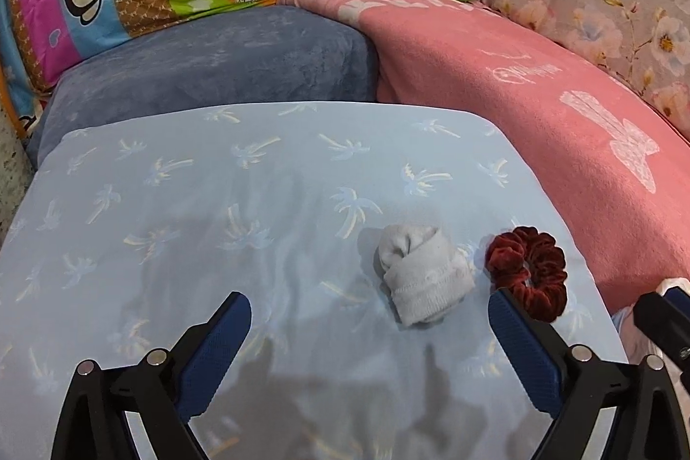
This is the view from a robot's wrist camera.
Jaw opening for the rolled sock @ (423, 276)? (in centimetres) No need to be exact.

6 cm

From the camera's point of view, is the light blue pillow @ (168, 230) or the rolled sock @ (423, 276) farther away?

the light blue pillow

